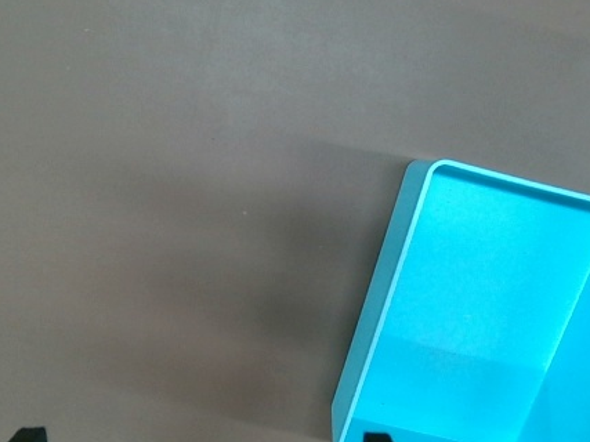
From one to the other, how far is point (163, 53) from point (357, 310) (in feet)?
1.095

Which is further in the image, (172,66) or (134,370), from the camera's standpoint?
(134,370)

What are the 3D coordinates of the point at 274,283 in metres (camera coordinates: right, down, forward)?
(-0.023, 0.069, 0.578)

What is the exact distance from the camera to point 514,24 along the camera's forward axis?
536mm

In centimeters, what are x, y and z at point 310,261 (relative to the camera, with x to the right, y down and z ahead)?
(1.5, 4.4, 57.5)

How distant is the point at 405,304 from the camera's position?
58.8cm

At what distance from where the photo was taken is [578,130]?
560 millimetres

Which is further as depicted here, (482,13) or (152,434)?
(152,434)

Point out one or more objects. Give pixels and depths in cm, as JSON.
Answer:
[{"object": "cyan bin", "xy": [366, 347], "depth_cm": 50.0}]

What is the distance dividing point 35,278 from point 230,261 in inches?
8.57

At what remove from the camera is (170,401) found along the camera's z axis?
60.2cm

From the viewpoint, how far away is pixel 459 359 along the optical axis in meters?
0.604

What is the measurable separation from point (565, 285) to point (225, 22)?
44.4cm

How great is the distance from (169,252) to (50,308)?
15.3cm

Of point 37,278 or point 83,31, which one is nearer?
point 83,31

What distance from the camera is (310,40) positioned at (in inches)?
20.81

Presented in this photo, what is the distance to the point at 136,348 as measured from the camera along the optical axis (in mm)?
587

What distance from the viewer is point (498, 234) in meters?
0.576
